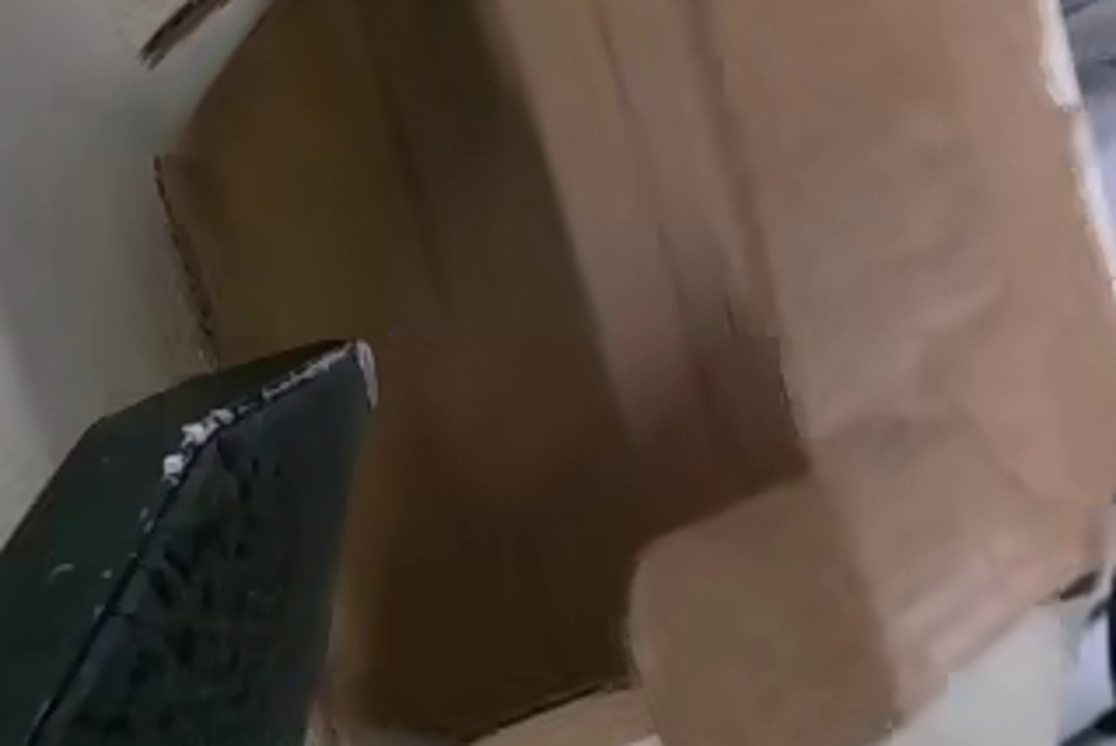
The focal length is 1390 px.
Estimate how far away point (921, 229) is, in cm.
11.7
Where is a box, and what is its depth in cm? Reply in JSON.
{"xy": [641, 106], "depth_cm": 17.4}
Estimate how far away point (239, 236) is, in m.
0.138
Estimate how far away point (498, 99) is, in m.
0.146
